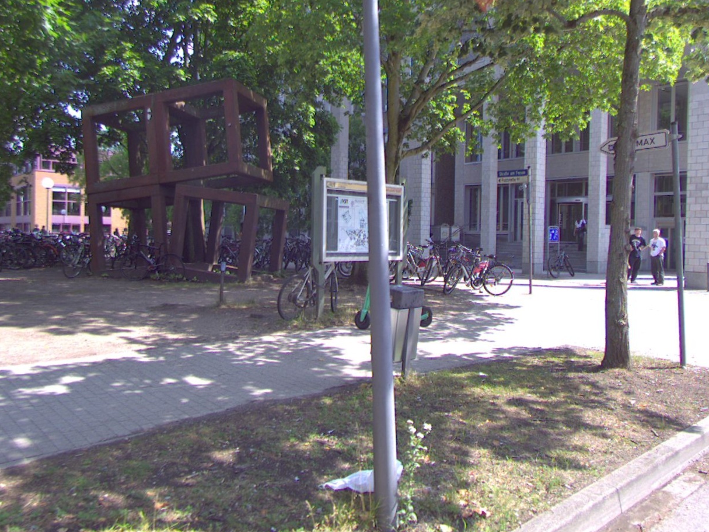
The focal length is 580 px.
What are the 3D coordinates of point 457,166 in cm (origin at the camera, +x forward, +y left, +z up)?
(3742, -653, 616)

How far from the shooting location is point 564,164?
107 ft

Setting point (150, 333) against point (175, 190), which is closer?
point (150, 333)

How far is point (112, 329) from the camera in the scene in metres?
7.48

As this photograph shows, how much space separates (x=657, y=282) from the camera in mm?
19594

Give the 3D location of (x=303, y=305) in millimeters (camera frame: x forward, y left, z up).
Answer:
(10024, 885, -662)

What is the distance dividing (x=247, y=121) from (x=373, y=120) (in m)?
15.9

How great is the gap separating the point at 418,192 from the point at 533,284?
9626 mm

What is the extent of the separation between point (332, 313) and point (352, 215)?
5.05 ft

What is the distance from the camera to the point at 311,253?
8.62 metres

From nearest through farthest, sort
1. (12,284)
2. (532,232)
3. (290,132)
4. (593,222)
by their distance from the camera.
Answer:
(12,284) → (290,132) → (532,232) → (593,222)

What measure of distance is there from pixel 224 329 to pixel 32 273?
10.6m

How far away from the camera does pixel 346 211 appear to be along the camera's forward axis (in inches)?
359

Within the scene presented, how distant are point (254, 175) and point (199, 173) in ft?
4.73

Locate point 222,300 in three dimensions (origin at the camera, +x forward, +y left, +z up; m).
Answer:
(9.53, 2.21, -0.55)

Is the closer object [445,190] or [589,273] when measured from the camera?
[589,273]

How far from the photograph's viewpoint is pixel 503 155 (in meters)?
35.6

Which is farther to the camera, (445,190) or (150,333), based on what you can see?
(445,190)

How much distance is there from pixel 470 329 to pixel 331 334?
87.6 inches

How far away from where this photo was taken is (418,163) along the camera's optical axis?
2586 centimetres

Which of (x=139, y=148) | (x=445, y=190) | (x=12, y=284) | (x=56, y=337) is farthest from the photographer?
(x=445, y=190)

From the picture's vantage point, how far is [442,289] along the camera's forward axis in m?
14.0

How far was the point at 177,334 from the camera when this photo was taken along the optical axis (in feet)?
24.2
